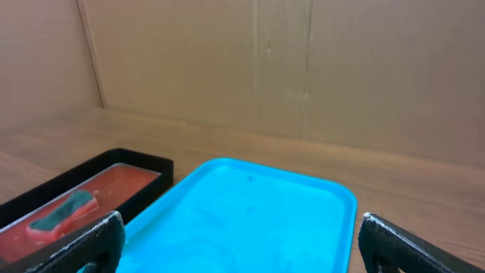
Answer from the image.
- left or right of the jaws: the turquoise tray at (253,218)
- Right
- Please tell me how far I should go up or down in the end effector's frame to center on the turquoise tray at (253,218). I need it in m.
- Down by 0.207 m
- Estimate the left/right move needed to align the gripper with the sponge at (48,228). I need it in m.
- Left by 0.282 m
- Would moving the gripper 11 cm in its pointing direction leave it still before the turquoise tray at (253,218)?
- Yes
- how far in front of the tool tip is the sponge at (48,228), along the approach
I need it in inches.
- 7.6 in
